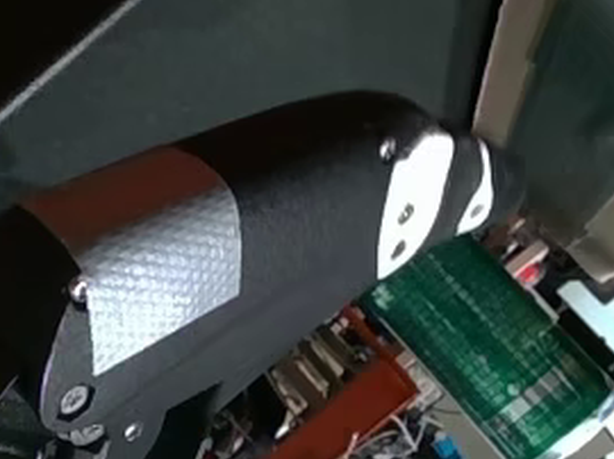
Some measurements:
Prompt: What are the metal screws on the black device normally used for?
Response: Fastening parts together

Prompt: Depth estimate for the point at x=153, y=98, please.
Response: about 189 millimeters

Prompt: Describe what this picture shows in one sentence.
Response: A black device with silver, dark red and white patches extends across the view, above a green cylinder and a red container among a jumble of small items.

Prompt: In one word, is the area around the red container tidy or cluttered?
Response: Cluttered

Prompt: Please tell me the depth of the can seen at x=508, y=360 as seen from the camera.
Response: about 357 millimeters

